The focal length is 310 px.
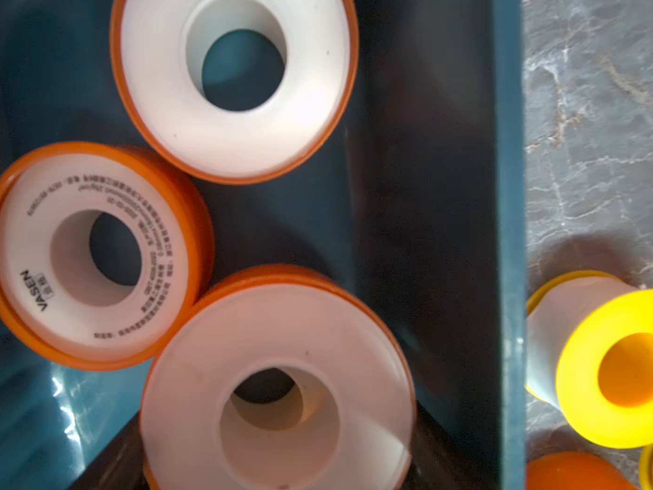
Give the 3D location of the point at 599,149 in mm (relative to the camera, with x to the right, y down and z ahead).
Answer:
(106, -36, 142)

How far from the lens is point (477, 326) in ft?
0.255

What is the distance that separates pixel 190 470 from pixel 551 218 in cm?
15.5

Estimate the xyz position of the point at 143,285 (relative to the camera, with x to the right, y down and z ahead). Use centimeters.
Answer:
(-6.0, 1.2, 9.6)

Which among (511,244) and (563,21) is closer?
(511,244)

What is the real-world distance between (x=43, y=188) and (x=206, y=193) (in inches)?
2.01

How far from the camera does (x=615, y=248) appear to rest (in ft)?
0.494

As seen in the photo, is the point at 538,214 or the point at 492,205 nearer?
the point at 492,205

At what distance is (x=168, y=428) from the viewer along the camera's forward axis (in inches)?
2.90

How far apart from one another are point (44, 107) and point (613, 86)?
21.5 cm

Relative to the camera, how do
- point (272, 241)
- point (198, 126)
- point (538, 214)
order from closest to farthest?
point (198, 126)
point (272, 241)
point (538, 214)

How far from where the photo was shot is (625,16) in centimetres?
13.4

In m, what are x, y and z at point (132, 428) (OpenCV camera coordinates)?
(-0.050, 0.044, 0.075)

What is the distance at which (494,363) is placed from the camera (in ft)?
0.244

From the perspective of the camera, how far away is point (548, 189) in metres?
0.141

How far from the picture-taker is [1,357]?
0.103m

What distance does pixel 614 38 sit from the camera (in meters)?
0.134

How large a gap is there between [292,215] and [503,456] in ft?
0.285

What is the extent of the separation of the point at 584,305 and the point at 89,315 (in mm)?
175

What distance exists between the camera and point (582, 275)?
0.486ft

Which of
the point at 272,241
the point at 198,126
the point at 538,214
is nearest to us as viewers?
the point at 198,126

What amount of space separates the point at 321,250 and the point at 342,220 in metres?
0.014
